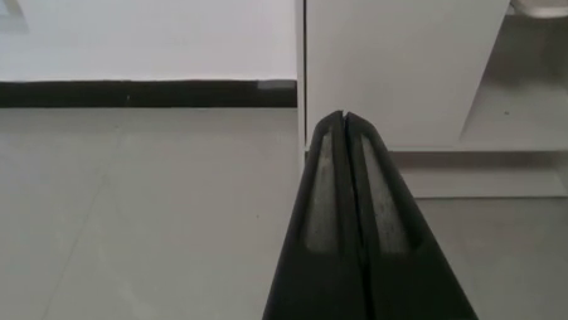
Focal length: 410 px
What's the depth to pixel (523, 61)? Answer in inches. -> Around 30.5 in.
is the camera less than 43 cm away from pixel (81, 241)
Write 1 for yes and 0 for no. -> 0
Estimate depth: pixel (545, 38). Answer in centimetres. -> It's about 76.7 cm away.
